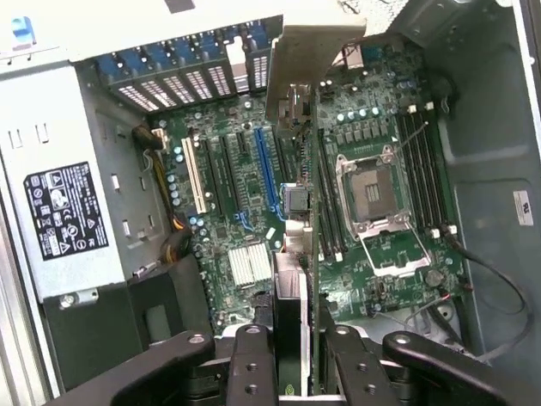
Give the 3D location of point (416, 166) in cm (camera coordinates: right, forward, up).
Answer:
(17.0, 39.2, 4.2)

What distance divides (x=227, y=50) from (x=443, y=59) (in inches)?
9.20

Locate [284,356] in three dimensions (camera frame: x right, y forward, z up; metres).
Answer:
(0.005, 0.114, -0.052)

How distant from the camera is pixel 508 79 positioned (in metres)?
0.270

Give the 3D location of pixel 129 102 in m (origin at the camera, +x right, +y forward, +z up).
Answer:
(-0.140, 0.334, 0.099)

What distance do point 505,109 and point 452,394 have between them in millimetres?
280

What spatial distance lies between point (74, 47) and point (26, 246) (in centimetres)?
14.9

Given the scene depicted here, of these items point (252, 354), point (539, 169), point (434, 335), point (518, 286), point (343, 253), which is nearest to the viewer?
point (252, 354)

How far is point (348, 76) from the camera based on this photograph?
1.274 feet

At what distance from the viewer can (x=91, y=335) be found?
0.249m

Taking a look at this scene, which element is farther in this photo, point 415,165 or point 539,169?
point 415,165

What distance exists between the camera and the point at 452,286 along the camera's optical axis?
0.401 metres

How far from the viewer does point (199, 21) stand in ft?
0.787

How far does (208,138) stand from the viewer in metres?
0.388

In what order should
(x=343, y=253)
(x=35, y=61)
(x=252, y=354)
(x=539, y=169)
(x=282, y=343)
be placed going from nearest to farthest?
(x=252, y=354) → (x=282, y=343) → (x=35, y=61) → (x=539, y=169) → (x=343, y=253)

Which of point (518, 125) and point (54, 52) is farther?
point (518, 125)

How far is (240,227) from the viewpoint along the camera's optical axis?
394 millimetres

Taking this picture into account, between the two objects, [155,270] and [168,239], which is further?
[168,239]

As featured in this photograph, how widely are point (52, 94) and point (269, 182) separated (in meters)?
0.218

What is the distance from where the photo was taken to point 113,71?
275 millimetres

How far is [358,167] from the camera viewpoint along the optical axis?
392 mm

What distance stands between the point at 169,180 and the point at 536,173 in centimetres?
34.8

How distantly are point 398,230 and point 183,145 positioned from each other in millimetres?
259
